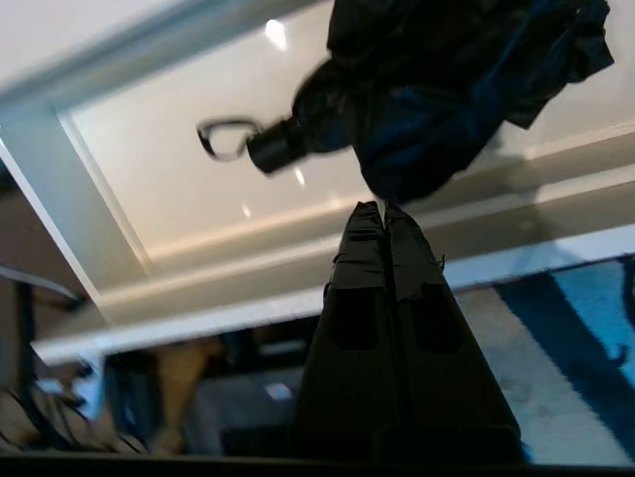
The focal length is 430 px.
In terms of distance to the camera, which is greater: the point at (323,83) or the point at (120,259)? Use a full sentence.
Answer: Between the point at (323,83) and the point at (120,259), the more distant from the lens is the point at (120,259).
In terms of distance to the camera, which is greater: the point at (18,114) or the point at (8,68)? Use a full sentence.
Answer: Between the point at (18,114) and the point at (8,68), the more distant from the lens is the point at (18,114).
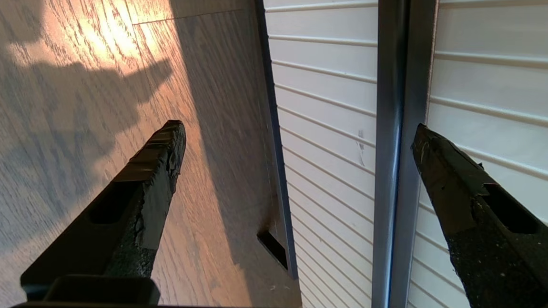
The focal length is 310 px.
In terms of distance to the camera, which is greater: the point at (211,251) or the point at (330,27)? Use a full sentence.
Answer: Between the point at (211,251) and the point at (330,27), the more distant from the lens is the point at (211,251).
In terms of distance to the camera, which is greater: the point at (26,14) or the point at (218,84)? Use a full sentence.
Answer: Between the point at (26,14) and the point at (218,84), the more distant from the lens is the point at (218,84).
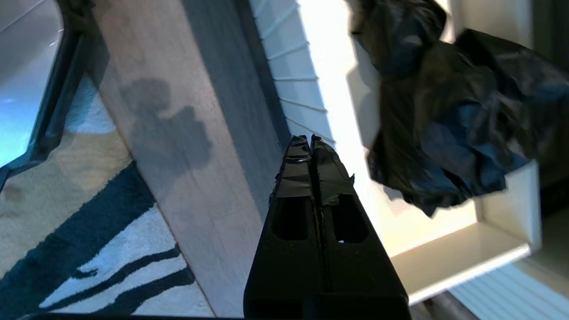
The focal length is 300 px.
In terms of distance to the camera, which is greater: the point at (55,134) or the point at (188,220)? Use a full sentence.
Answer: Between the point at (55,134) and the point at (188,220), the more distant from the lens is the point at (188,220).
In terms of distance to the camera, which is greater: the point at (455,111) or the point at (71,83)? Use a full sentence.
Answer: Between the point at (455,111) and the point at (71,83), the more distant from the lens is the point at (71,83).
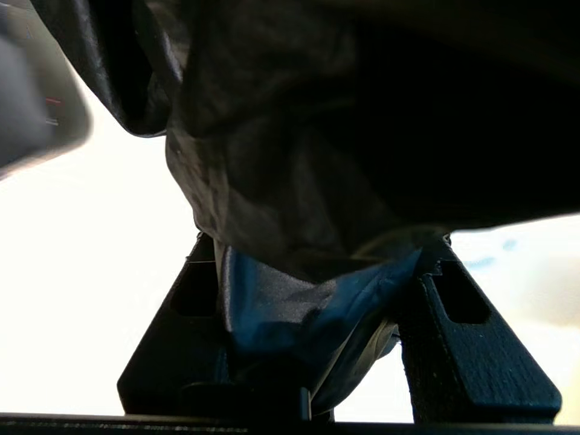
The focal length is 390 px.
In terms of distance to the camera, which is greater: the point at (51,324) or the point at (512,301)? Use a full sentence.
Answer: Between the point at (51,324) and the point at (512,301), the more distant from the lens is the point at (512,301).
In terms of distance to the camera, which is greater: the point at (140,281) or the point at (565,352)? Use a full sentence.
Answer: Between the point at (140,281) and the point at (565,352), the more distant from the lens is the point at (565,352).
